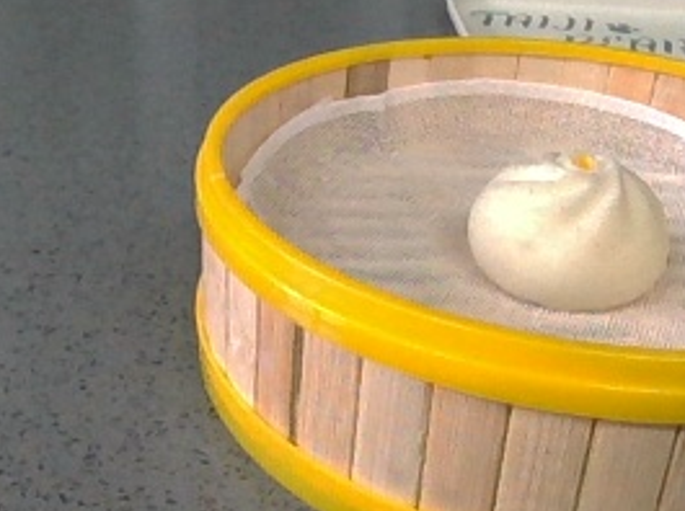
the small cream-white bun at (569, 233) camera range: 11.1 in.
true distance the round wooden steamer basket at (513, 458) to the small cream-white bun at (569, 233): 3.3 in.
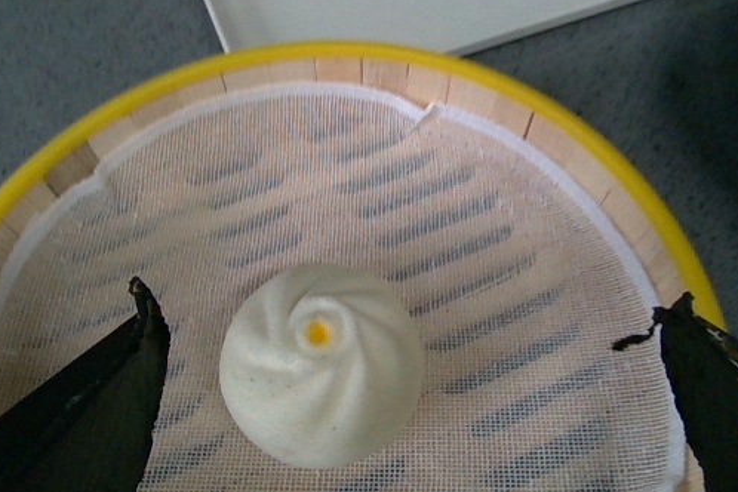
the small cream-white bun at (322, 363) camera range: 5.8 in.
